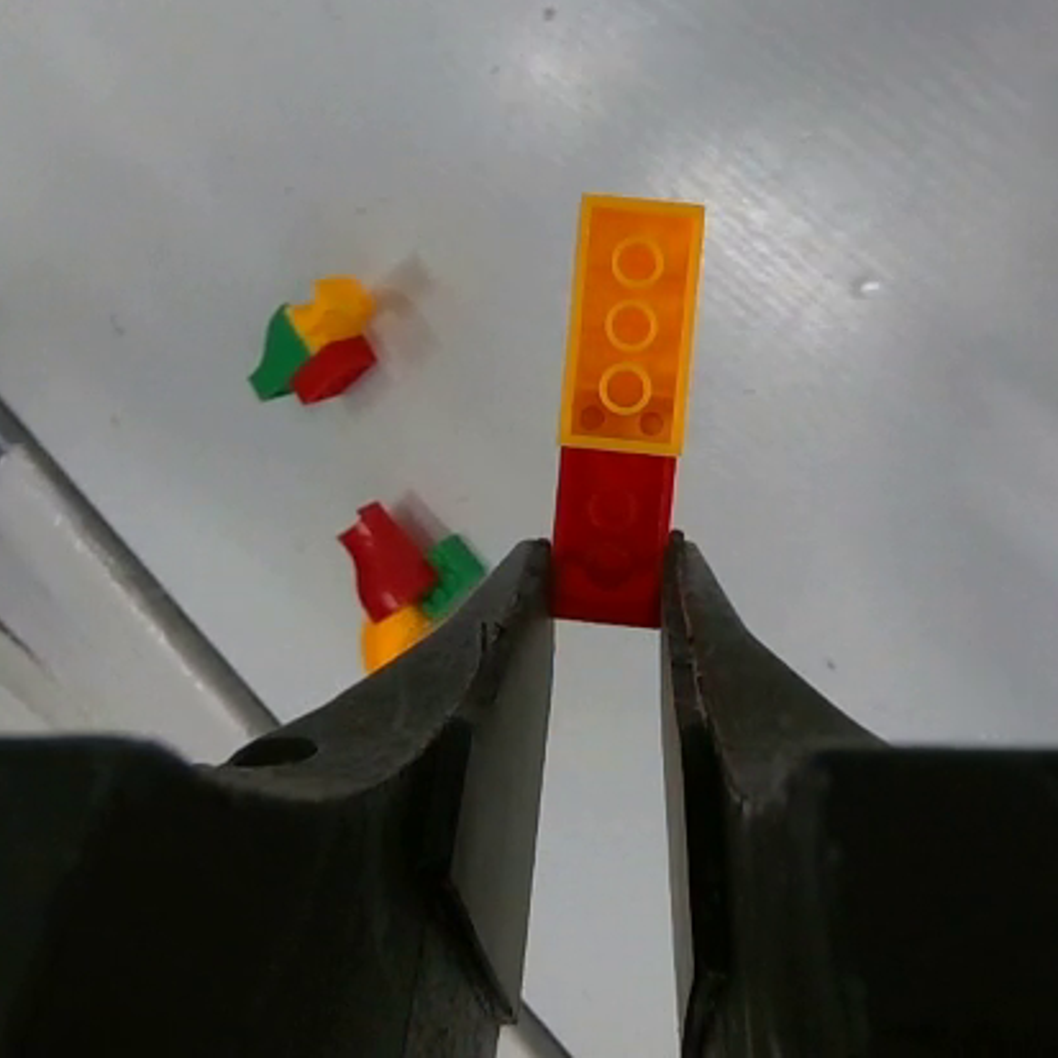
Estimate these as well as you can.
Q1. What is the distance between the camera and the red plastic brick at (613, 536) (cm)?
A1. I'd estimate 14 cm.

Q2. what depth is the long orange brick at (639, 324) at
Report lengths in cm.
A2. Estimated at 13 cm.

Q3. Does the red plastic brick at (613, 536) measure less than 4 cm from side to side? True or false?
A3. True.

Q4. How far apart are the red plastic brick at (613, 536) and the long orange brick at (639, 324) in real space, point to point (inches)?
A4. Just about 1 in.

